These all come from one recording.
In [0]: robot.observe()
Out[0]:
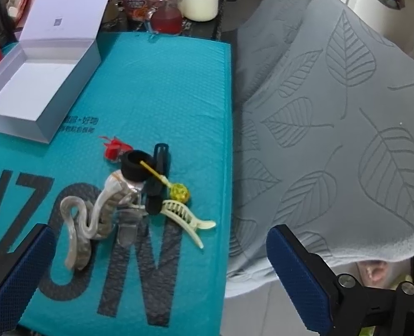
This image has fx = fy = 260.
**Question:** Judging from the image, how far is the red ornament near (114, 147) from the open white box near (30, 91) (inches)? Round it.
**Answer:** About 11 inches.

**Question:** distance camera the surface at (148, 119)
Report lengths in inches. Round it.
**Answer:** The depth is 16 inches.

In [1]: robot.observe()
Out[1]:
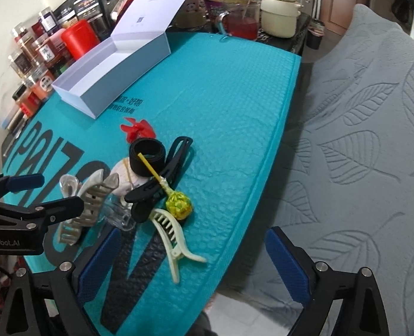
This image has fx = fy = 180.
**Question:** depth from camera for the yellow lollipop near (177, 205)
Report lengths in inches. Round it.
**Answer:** Close to 7 inches.

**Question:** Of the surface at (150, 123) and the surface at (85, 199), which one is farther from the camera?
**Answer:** The surface at (150, 123) is more distant.

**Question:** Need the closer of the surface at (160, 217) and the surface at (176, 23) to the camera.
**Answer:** The surface at (160, 217) is nearer the lens.

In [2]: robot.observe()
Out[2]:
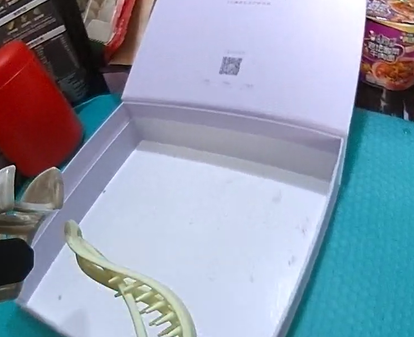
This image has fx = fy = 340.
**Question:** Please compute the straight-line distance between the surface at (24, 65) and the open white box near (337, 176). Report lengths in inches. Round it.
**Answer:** Estimated: 13 inches.

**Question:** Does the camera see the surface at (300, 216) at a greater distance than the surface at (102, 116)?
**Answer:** no

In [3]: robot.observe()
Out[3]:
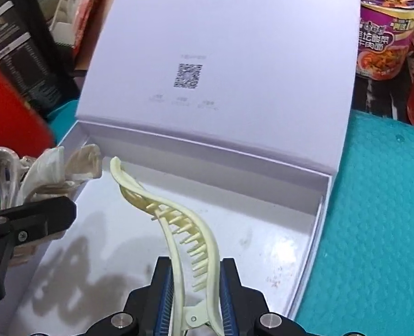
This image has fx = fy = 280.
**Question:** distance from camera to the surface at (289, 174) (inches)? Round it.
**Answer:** The camera is 7 inches from the surface at (289, 174).

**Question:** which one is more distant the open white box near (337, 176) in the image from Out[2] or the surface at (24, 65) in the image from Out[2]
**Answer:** My answer is the surface at (24, 65) in the image from Out[2].

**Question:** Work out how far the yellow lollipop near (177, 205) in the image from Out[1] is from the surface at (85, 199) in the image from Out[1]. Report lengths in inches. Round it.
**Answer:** Close to 4 inches.

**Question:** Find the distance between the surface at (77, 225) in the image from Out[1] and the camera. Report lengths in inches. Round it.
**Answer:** Its depth is about 7 inches.

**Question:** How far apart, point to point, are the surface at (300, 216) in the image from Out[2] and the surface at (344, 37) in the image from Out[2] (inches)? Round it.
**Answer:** Looks like 6 inches.

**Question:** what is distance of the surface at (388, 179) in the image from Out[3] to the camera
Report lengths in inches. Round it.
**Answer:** About 8 inches.

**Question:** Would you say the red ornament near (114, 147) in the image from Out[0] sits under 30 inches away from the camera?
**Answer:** yes

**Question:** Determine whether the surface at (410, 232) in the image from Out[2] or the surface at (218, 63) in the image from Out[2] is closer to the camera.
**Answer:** The surface at (410, 232) in the image from Out[2], by the look of it.

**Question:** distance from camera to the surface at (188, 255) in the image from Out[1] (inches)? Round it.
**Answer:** I'd estimate 6 inches.

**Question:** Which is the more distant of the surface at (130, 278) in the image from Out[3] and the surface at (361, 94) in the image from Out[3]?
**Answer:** The surface at (361, 94) in the image from Out[3] is further.

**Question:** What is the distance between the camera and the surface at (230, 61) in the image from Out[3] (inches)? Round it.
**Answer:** It's roughly 7 inches from the lens.

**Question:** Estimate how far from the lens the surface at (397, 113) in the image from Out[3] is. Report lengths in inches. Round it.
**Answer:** About 10 inches.

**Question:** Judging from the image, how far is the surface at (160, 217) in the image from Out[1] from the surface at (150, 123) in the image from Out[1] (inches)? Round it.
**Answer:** Somewhere around 6 inches.

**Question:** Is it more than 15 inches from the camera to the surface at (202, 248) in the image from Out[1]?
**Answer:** no

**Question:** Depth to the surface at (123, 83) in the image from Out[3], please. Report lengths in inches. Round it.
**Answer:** I'd say 9 inches.

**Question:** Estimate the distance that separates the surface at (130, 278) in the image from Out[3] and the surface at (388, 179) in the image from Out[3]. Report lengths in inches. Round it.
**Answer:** 9 inches or so.

